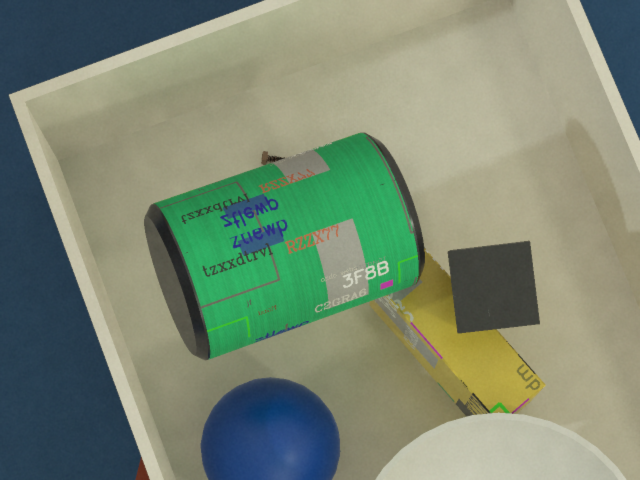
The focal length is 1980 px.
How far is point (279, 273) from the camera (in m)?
0.86
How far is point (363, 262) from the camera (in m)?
0.87
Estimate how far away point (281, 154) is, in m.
1.02
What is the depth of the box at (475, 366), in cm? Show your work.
Actual size ≈ 7.7 cm
Opposite edges: (407, 288), (516, 412)
Size in pixels = √((516 − 407)² + (412 − 288)²) = 165 px
Distance = focal length × actual size ÷ size in pixels = 1980 × 7.7 ÷ 165 = 92.4 cm
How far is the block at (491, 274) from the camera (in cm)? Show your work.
Actual size ≈ 3.8 cm
Opposite edges: (488, 245), (498, 328)
Size in pixels = √((498 − 488)² + (328 − 245)²) = 84 px
Distance = focal length × actual size ÷ size in pixels = 1980 × 3.8 ÷ 84 = 89.6 cm
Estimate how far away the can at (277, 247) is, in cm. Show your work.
Actual size ≈ 12.4 cm
Opposite edges: (161, 288), (411, 200)
Size in pixels = √((411 − 161)² + (288 − 200)²) = 265 px
Distance = focal length × actual size ÷ size in pixels = 1980 × 12.4 ÷ 265 = 92.6 cm
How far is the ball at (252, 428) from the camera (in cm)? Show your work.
Actual size ≈ 6.3 cm
Opposite edges: (204, 428), (337, 428)
Size in pixels = 337 − 204 = 133 px
Distance = focal length × actual size ÷ size in pixels = 1980 × 6.3 ÷ 133 = 93.8 cm
